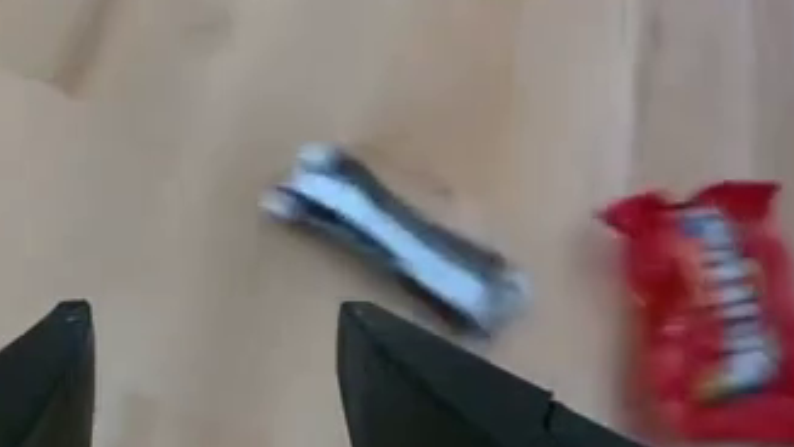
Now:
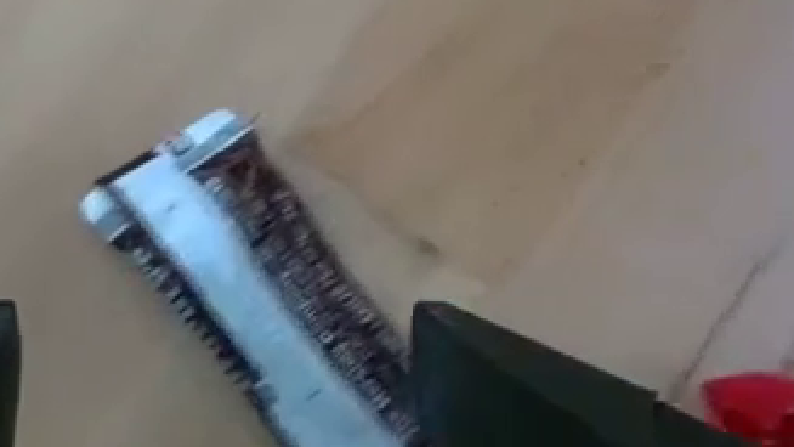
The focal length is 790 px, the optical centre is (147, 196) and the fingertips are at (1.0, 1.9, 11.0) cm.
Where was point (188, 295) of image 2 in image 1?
[359, 233]
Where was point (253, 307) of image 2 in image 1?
[389, 228]
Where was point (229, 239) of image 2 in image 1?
[368, 201]
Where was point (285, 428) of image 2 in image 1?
[425, 282]
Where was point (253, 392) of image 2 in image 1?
[400, 269]
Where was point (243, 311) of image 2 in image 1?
[386, 231]
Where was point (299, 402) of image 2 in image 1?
[424, 267]
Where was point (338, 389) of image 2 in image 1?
[437, 258]
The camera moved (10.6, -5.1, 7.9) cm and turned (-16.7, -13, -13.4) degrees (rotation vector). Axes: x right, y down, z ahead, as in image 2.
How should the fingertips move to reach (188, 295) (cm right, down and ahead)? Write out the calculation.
In image 1: (359, 233)
Lens distortion: small
Corrected for the turn = (359, 233) rotated by (16.7, 13, 13.4) degrees = (586, 70)
Parallax in x = 586 − 188 = 398 px
Pixels from centre = 586 − 147 = 439 px
Depth = (focal length × move right − pixels from centre × move ahead) / parallax = (790 × 10.6 − 439 × 7.9) / 398 = (8374 − 3468.1) / 398 = 4905.9 / 398 = 12.3 cm
Right of the camera = (x − centre x) × depth / focal length = (188 − 147) × 12.3 / 790 = 0.6 cm
Down from the camera = (y − centre y) × depth / focal length = (295 − 196) × 12.3 / 790 = 1.5 cm
From the fingertips = (right, down, depth) − fingertips = (0.6, 1.5, 12.3) − (1.0, 1.9, 11.0) = (-0.4, -0.4, 1.3) cm
Between the fingers? maybe
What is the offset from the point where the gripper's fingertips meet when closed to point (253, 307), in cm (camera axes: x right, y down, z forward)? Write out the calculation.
In image 1: (389, 228)
Lens distortion: small
Corrected for the turn = (389, 228) rotated by (16.7, 13, 13.4) degrees = (623, 72)
Parallax in x = 623 − 253 = 370 px
Pixels from centre = 623 − 147 = 476 px
Depth = (focal length × move right − pixels from centre × move ahead) / parallax = (790 × 10.6 − 476 × 7.9) / 370 = (8374 − 3760.4) / 370 = 4613.6 / 370 = 12.5 cm
Right of the camera = (x − centre x) × depth / focal length = (253 − 147) × 12.5 / 790 = 1.7 cm
Down from the camera = (y − centre y) × depth / focal length = (307 − 196) × 12.5 / 790 = 1.8 cm
From the fingertips = (right, down, depth) − fingertips = (1.7, 1.8, 12.5) − (1.0, 1.9, 11.0) = (0.7, -0.1, 1.5) cm
Between the fingers? no
